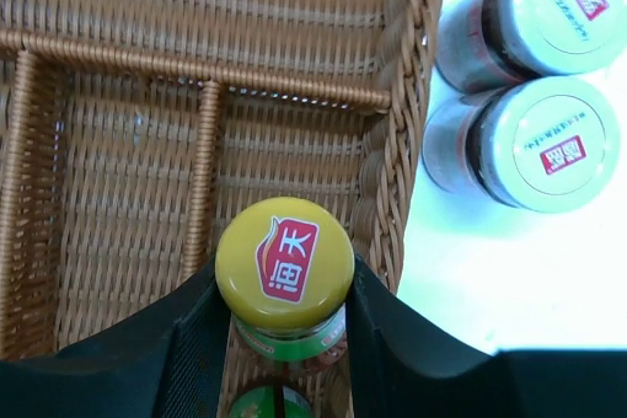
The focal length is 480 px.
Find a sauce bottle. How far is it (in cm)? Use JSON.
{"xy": [283, 266], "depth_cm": 11.5}
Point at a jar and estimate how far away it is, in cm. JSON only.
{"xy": [559, 10], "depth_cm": 20.5}
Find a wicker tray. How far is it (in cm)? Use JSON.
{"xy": [81, 112], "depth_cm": 27.0}
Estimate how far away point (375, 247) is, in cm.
24.7
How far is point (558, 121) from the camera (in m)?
0.212
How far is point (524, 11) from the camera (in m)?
0.204
